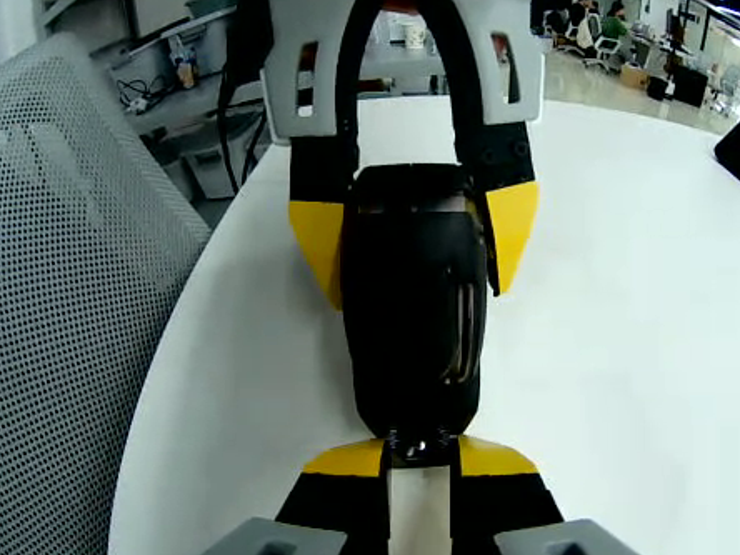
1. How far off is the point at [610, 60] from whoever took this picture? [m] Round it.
The point at [610, 60] sits about 3.13 metres away.
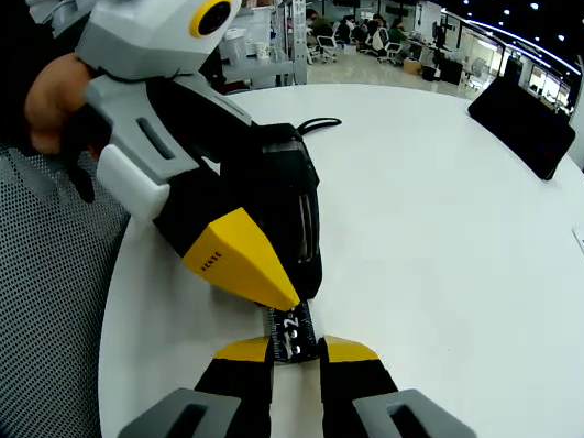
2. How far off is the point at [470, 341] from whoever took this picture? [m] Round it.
The point at [470, 341] sits about 0.11 metres away.
